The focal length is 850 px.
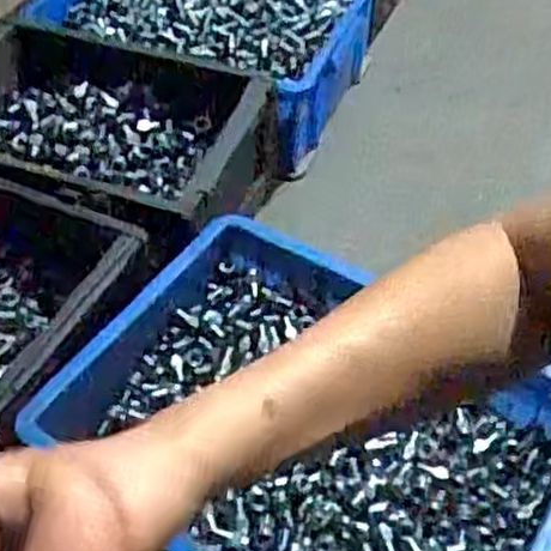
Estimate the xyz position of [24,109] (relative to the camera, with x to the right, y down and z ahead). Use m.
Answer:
(-0.300, -0.198, 1.004)

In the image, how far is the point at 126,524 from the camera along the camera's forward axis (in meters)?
0.275

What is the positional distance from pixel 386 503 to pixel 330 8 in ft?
2.243

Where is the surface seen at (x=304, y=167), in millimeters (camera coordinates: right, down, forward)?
(37, -138, 1088)

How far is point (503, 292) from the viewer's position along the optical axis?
1.255ft

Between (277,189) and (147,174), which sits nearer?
(147,174)

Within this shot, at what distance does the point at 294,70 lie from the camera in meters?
1.045

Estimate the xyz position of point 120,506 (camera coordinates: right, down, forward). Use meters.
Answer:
(-0.052, 0.076, 0.278)

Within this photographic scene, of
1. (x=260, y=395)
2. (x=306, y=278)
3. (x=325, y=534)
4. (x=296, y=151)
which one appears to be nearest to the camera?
(x=260, y=395)

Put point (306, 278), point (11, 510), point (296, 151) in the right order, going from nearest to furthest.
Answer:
point (11, 510), point (306, 278), point (296, 151)

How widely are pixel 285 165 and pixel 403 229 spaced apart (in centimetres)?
20.1

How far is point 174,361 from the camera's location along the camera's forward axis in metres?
0.780

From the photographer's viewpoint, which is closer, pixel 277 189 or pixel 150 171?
pixel 150 171

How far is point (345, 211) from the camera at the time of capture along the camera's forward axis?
3.732 ft

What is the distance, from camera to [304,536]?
0.667m

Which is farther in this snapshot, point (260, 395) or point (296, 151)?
point (296, 151)

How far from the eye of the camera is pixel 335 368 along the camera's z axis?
353mm

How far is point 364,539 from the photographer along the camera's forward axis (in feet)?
2.175

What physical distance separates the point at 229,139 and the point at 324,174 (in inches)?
5.96

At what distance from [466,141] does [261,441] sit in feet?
2.959

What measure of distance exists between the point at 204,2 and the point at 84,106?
0.237 m

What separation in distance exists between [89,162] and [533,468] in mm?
563

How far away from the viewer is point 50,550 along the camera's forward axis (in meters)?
0.264
